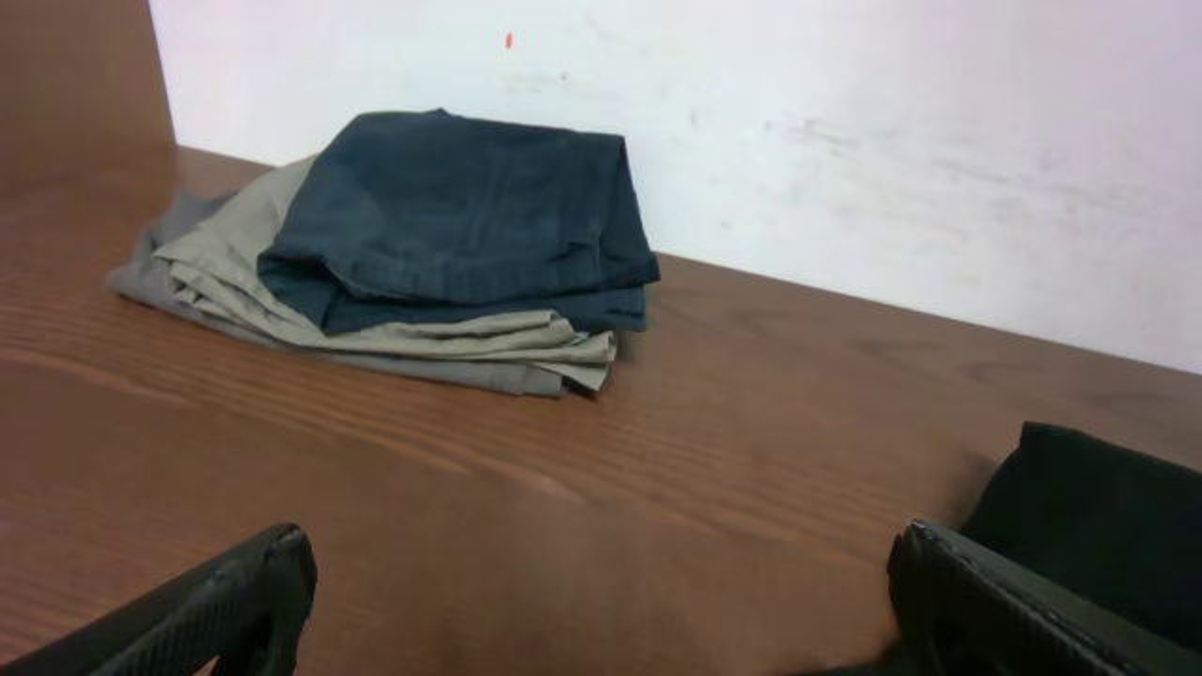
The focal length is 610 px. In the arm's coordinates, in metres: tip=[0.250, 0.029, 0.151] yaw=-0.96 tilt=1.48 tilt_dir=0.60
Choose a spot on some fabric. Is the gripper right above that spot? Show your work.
Fabric: pixel (139, 280)
Going straight down, the gripper lands: below the image
Error right in the image ≈ -0.271 m
Error up in the image ≈ 0.277 m
Image right, in the arm's axes = (cos(yaw), sin(yaw)) = (cos(-0.96), sin(-0.96)) = (0.574, -0.819)
Image up, in the arm's axes = (-sin(yaw), cos(yaw)) = (0.819, 0.574)
Move = error right × image right + error up × image up = -0.271 × (0.574, -0.819) + 0.277 × (0.819, 0.574) = (0.071, 0.381) m
New position = tip + move = (0.250, 0.029) + (0.071, 0.381) = (0.321, 0.410) m
Length of the move = √(0.071² + 0.381²) = 0.388 m
Lined up (within 0.02 m)? 0.388 ≥ 0.02, so no
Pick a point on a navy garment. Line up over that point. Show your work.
Navy garment: pixel (461, 218)
Going straight down, the gripper lands: below the image
Error right in the image ≈ -0.087 m
Error up in the image ≈ 0.347 m
Image right, in the arm's axes = (cos(yaw), sin(yaw)) = (cos(-0.96), sin(-0.96)) = (0.574, -0.819)
Image up, in the arm's axes = (-sin(yaw), cos(yaw)) = (0.819, 0.574)
Move = error right × image right + error up × image up = -0.087 × (0.574, -0.819) + 0.347 × (0.819, 0.574) = (0.234, 0.270) m
New position = tip + move = (0.250, 0.029) + (0.234, 0.270) = (0.484, 0.299) m
Length of the move = √(0.234² + 0.270²) = 0.357 m
Lined up to begin with (within 0.02 m)? 0.357 ≥ 0.02, so no
